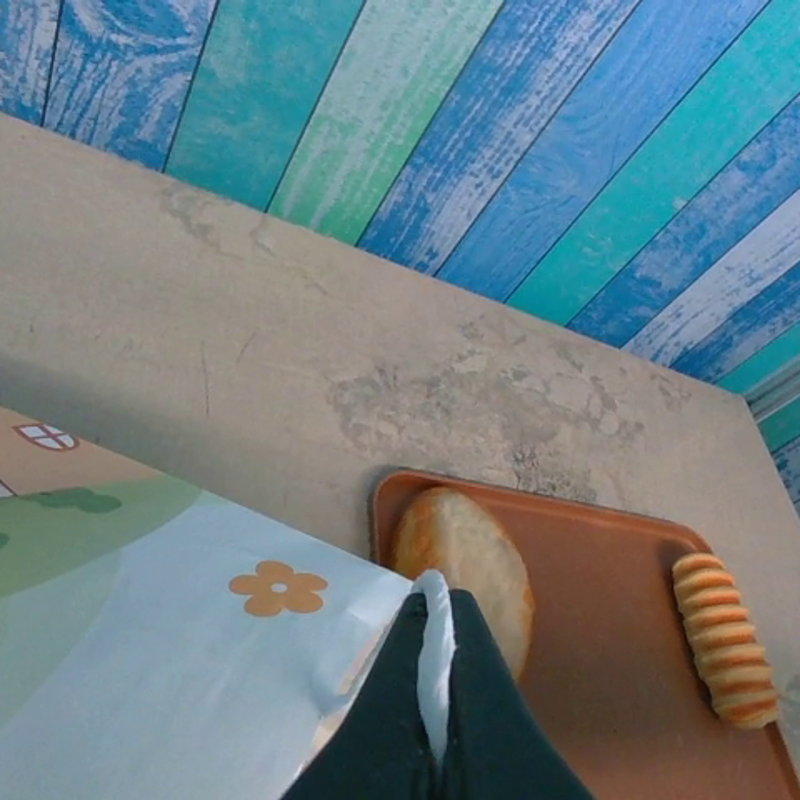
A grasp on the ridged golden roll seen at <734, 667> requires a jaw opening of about 2.2 inches.
